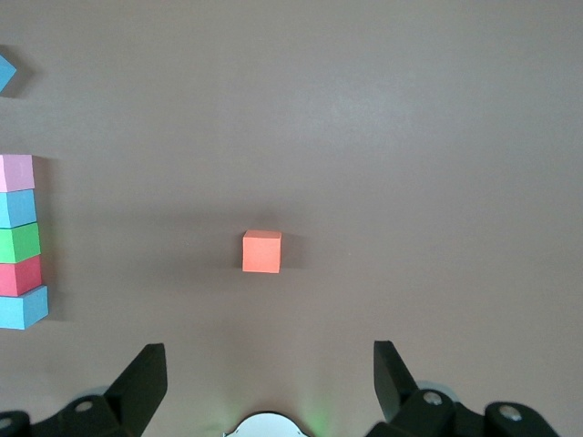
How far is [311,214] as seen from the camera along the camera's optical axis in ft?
2.090

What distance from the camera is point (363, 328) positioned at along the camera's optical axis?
677 mm

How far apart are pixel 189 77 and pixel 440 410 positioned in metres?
0.617

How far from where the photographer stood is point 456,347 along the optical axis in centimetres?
68.2

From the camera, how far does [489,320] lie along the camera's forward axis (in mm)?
671

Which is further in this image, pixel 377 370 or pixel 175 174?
pixel 175 174

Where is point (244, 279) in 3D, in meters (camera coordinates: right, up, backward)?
(-0.092, -0.113, -0.662)

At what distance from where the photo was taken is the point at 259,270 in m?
0.596

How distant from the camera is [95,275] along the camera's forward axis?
2.176 ft

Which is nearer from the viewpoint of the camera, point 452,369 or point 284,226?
point 284,226

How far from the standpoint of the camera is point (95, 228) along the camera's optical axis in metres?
0.646

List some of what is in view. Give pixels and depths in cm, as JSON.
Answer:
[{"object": "orange cube", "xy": [262, 251], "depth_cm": 59.0}]

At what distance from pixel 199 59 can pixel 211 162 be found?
17.2cm

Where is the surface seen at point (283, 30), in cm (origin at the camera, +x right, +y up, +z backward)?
(-1.6, 31.4, -57.9)

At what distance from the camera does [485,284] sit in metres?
0.658

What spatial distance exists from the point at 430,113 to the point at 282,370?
0.553 metres

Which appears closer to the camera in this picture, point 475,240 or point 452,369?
point 475,240

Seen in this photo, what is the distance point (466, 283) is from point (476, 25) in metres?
0.448
